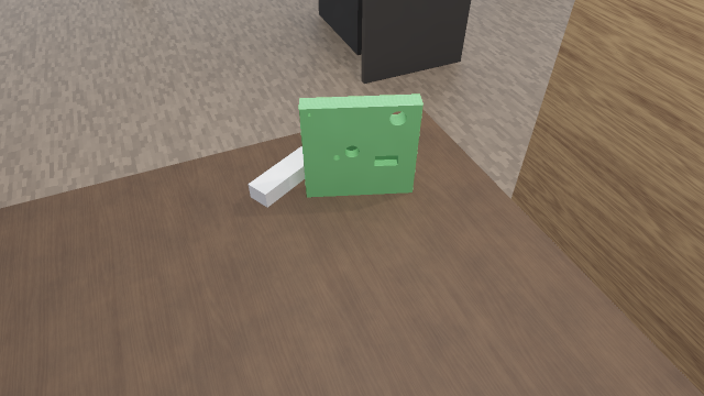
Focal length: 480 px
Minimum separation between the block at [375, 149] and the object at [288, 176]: 0.013 m
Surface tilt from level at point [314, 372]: 0°
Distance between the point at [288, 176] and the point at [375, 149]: 0.133 m
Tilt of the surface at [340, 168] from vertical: 0°
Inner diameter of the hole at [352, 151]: 0.019 m
